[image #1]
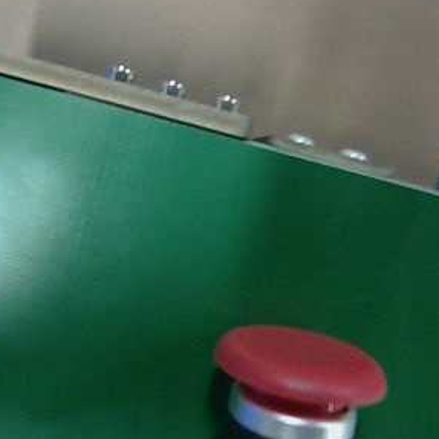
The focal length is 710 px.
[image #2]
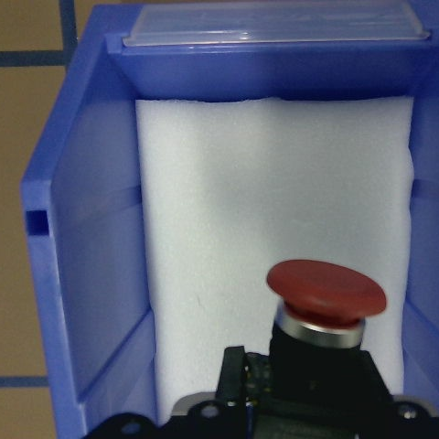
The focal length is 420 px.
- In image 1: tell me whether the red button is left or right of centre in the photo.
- right
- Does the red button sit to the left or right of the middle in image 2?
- right
